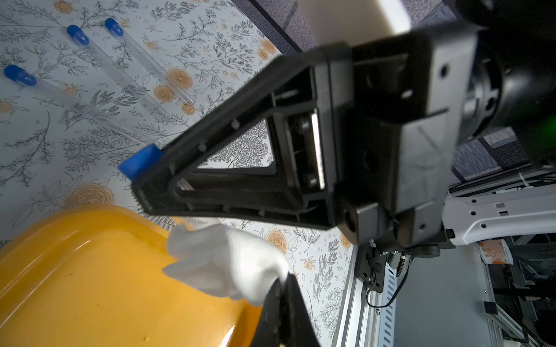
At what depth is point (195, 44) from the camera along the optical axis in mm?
374

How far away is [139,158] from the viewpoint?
74 mm

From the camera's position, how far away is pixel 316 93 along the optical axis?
61mm

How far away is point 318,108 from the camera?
0.062m

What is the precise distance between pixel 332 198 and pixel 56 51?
39.2 cm

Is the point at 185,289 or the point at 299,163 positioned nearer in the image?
the point at 299,163

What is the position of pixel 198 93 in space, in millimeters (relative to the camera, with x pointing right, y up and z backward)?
(-144, 129, -340)

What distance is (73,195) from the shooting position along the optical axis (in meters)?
0.213

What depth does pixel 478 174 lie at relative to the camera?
1.852 ft

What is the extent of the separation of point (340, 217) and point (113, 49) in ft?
1.298

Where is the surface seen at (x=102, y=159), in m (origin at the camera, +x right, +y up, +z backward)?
(-0.218, 0.015, -0.238)

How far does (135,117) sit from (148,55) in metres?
0.113

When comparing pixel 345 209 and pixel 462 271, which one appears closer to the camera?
pixel 345 209

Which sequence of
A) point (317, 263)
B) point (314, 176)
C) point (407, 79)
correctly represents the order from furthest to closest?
point (317, 263)
point (314, 176)
point (407, 79)

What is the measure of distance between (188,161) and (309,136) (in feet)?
0.151

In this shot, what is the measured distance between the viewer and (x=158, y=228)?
0.609ft

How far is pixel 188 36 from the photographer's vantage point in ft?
1.229

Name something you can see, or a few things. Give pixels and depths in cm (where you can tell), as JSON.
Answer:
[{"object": "white cloth", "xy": [223, 261]}, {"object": "flowery table", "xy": [45, 156]}, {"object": "yellow tray", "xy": [75, 270], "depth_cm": 19.1}]
